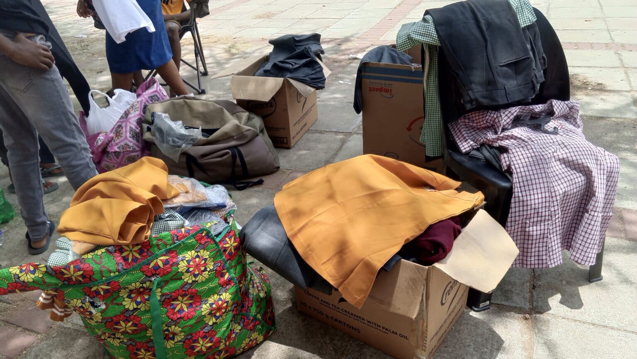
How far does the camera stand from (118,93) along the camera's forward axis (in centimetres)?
339

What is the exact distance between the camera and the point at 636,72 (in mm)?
4258

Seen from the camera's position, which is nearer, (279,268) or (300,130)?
(279,268)

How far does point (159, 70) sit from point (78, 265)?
2829 mm

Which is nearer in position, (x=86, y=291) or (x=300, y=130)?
(x=86, y=291)

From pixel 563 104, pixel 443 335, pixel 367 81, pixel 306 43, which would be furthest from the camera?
pixel 306 43

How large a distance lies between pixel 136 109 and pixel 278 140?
3.58ft

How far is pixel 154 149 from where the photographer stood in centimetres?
319

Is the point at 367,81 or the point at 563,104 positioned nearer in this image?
the point at 563,104

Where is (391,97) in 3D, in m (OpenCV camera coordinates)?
(0.48, -0.53, 2.94)

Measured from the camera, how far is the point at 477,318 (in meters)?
1.99

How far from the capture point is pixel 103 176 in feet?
5.74

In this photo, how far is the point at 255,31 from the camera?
723 cm

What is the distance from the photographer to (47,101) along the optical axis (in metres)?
2.19

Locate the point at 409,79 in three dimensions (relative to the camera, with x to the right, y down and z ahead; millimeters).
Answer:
(570, -630, 2822)

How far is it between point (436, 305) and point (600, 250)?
0.91m

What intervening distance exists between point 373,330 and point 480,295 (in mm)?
531

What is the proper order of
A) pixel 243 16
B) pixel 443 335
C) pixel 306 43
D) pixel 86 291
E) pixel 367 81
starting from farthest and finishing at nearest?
1. pixel 243 16
2. pixel 306 43
3. pixel 367 81
4. pixel 443 335
5. pixel 86 291

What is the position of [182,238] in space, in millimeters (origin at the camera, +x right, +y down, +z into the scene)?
(-486, 211, 1604)

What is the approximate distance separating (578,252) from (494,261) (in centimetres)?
67

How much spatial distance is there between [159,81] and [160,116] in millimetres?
2708

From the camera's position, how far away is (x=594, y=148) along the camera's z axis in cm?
198

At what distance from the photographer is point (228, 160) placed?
306 centimetres
